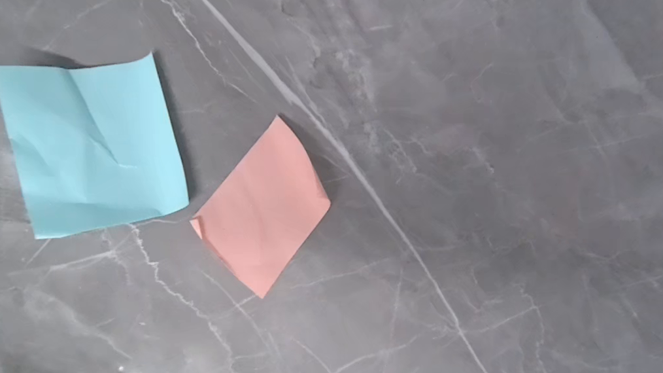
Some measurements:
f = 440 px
the blue page real width: 7.3 cm
the blue page range from camera: 21.8 cm
